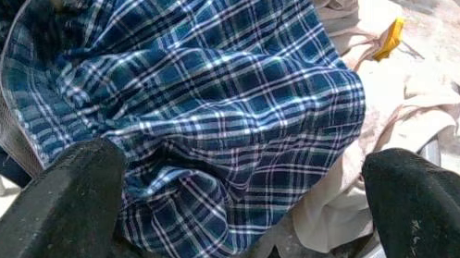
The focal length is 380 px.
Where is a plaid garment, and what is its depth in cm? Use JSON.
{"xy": [187, 53], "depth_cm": 19.8}
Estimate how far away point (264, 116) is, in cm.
20.5
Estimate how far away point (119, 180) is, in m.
0.10
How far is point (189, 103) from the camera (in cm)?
20.3
